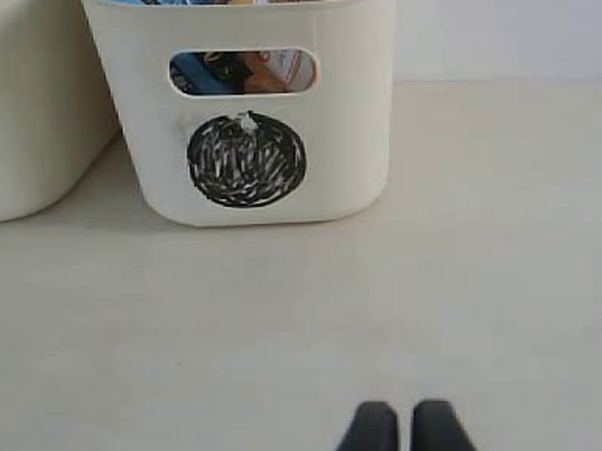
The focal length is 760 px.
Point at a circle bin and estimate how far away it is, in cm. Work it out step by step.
Position in the image: (327, 134)
Endpoints: (105, 67), (392, 67)
Apparent size = 392 - 105 = 287 px
True size ≈ 15.8 cm
Depth = focal length × true size / apparent size = 760 × 15.8 / 287 = 41.8 cm
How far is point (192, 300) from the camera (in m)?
0.423
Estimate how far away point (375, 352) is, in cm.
39.0
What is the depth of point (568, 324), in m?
0.407
